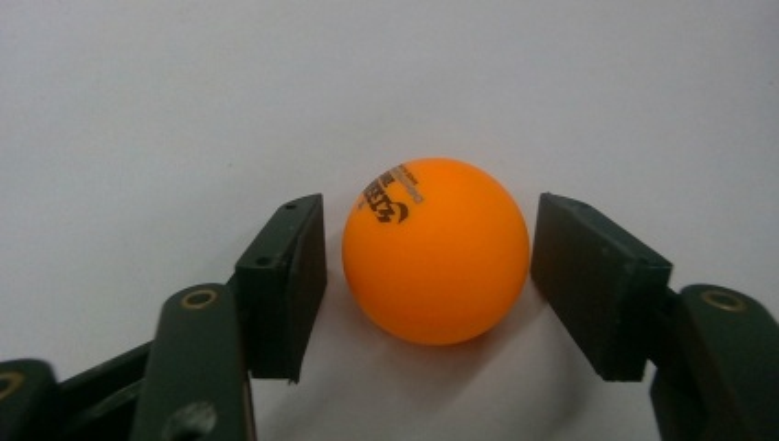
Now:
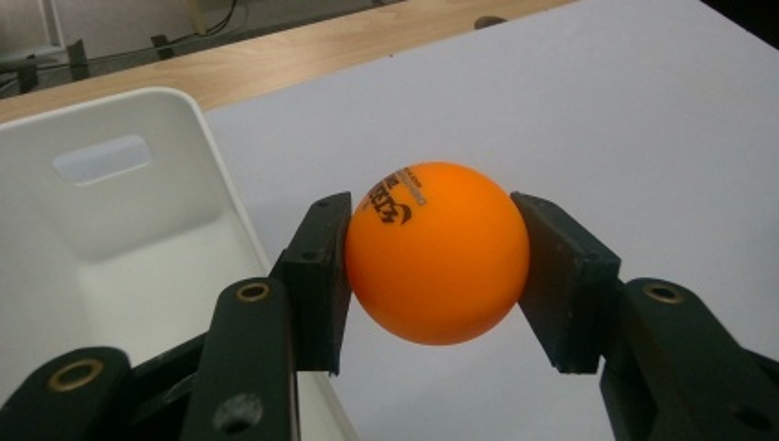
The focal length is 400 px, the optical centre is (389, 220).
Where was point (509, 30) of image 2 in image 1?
out of view
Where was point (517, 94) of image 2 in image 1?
out of view
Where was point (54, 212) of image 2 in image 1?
out of view
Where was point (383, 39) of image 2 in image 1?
out of view
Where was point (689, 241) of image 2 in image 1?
[620, 65]
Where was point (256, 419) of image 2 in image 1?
on the gripper
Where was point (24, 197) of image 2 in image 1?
out of view
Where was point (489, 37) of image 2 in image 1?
out of view
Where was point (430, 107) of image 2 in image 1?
out of view
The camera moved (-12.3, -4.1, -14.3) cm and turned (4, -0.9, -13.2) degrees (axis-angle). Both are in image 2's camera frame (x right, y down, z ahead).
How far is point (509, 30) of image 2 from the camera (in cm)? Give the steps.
Match in image 1: out of view, so can't triangulate
Depth by eye: about 41.5 cm
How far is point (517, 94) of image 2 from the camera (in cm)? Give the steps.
Match in image 1: out of view, so can't triangulate
Depth by eye: about 36.0 cm
